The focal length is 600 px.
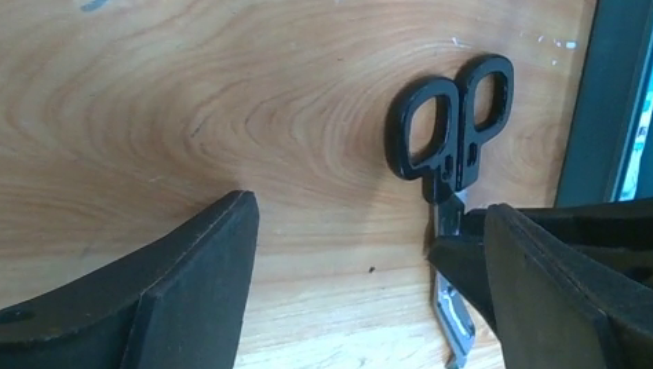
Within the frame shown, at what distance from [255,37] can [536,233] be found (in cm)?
7.7

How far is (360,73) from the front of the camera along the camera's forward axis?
166mm

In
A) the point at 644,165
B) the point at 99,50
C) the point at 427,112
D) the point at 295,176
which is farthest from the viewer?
the point at 644,165

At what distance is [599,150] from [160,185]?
197mm

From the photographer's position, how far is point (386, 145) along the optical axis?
0.605 feet

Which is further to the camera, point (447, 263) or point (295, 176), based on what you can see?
point (447, 263)

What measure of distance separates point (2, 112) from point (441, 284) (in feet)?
0.555

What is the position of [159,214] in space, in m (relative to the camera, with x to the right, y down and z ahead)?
(-0.038, 0.006, 0.141)

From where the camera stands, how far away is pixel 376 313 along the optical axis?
215 millimetres

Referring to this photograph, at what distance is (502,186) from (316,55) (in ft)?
0.402

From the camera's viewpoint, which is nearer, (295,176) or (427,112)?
(295,176)

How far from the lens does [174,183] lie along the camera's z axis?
140 millimetres

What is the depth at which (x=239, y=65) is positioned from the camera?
5.47 inches

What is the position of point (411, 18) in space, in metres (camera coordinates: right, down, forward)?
(0.025, -0.049, 0.171)

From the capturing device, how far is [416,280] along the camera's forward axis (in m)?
0.224

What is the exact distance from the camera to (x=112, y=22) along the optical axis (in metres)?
0.117

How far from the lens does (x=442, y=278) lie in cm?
23.3

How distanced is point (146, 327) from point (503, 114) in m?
0.166

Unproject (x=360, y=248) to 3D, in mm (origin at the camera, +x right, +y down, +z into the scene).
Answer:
(11, 20, 195)

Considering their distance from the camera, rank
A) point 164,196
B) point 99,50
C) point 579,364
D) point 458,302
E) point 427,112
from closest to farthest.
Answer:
point 579,364, point 99,50, point 164,196, point 427,112, point 458,302

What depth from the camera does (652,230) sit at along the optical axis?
0.170 meters

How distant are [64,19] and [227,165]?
5.1 cm

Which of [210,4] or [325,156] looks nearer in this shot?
[210,4]
